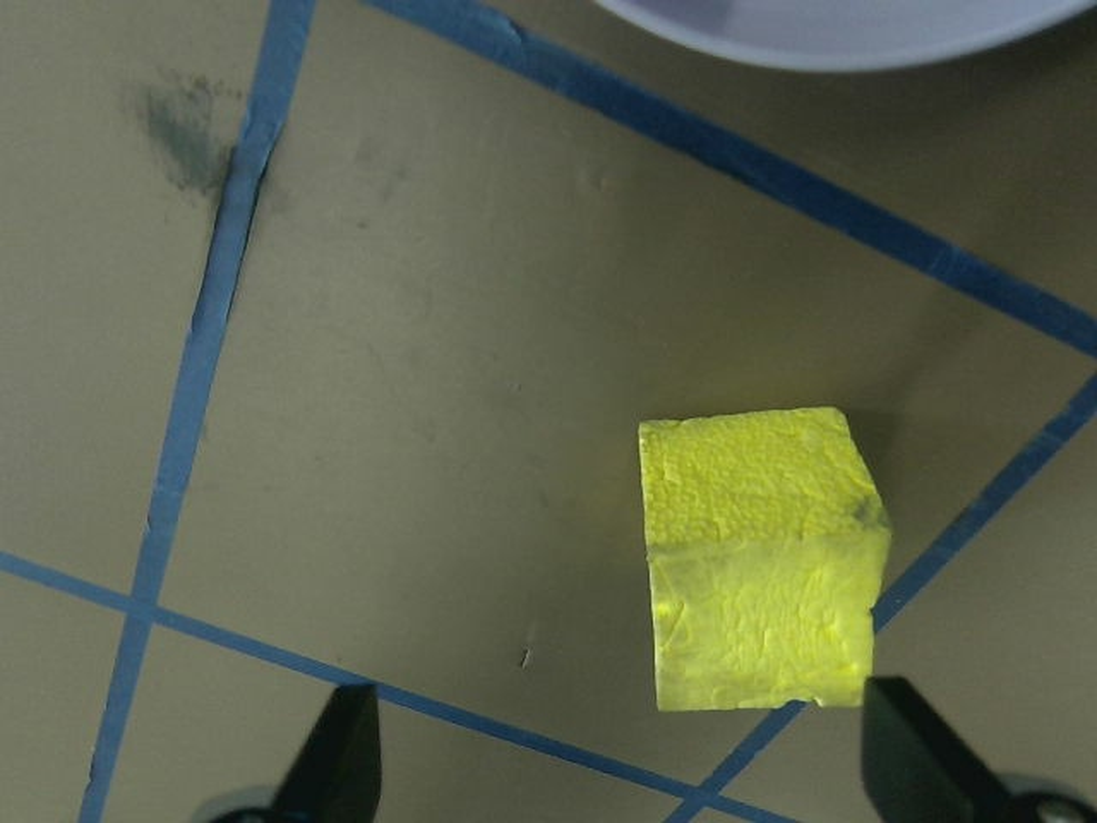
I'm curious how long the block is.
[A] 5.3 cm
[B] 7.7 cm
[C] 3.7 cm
B
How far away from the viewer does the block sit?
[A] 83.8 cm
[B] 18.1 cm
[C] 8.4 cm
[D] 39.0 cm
B
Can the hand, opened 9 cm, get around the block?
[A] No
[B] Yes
B
